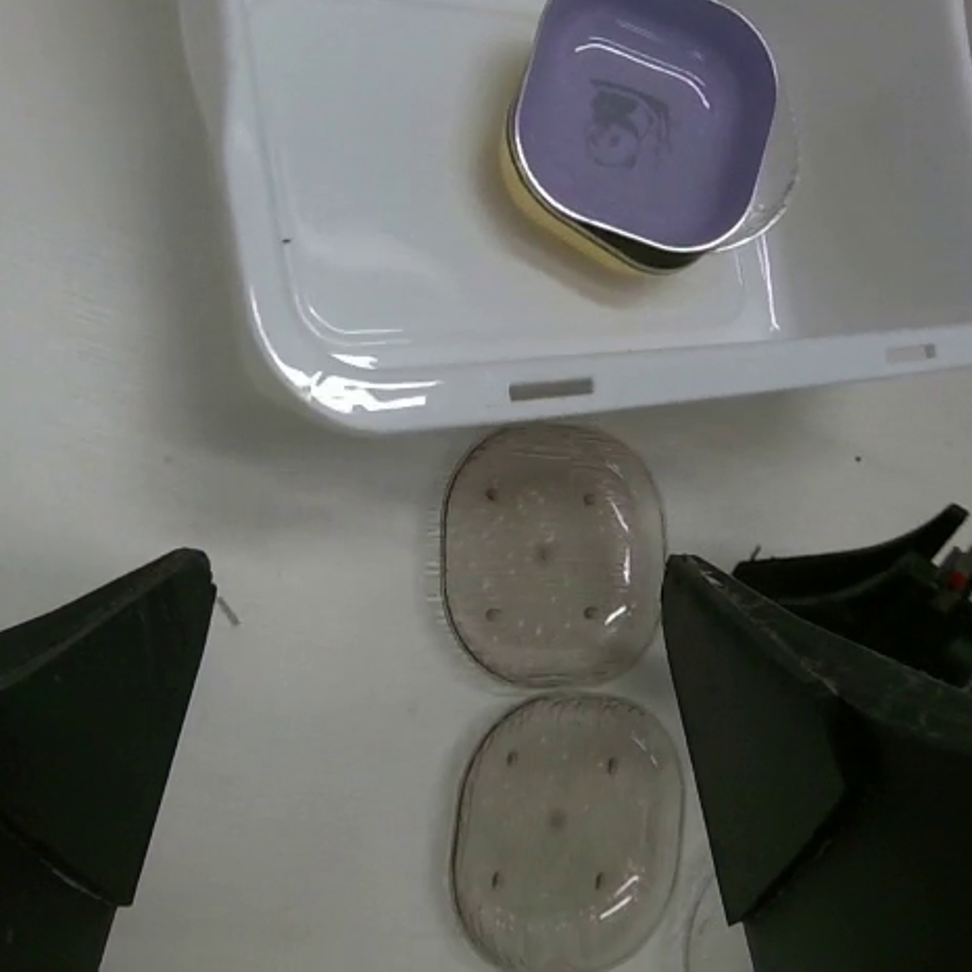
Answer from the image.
Question: How far must I push the gripper forward so the fingertips line up with the purple plate located at (645, 107)? Use millimetres. Reply in plain English.
Answer: About 382 millimeters.

Question: Which way is the yellow plate located at (545, 222) from the gripper, left or right? Reply in plain English.
Answer: It's right for the yellow plate located at (545, 222).

Question: How far in front of the end effector tip, along its axis, is the yellow plate located at (545, 222)? Use millimetres. Reply in plain English.
Answer: That'd be 317 millimeters.

Question: Looking at the gripper, is the purple plate located at (645, 107) off to its left or its right? Reply in plain English.
Answer: The answer is right.

